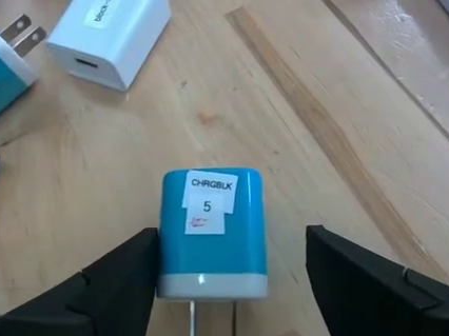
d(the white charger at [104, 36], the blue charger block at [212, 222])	93 millimetres
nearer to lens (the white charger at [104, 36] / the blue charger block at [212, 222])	the blue charger block
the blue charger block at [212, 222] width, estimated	30 millimetres
